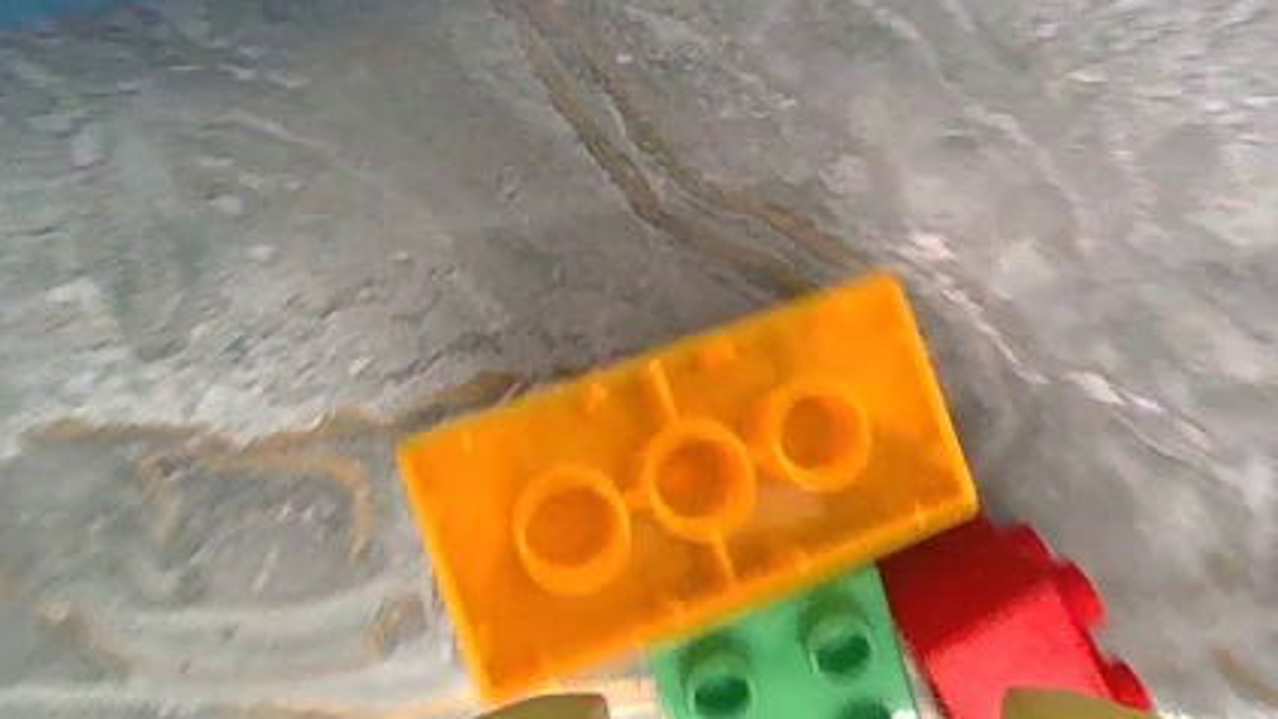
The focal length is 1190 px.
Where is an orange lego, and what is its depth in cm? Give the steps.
Location: (699, 478)
Opposite edges: (440, 575), (941, 397)
Span in pixels = √((941 − 440)² + (575 − 397)²) = 532 px
Actual span ≈ 6.3 cm
Depth = focal length × actual span / span in pixels = 1190 × 6.3 / 532 = 14.1 cm
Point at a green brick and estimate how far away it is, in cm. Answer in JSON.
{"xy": [793, 717], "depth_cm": 15.3}
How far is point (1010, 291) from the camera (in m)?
0.171
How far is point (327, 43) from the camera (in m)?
0.151
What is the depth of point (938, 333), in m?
0.170
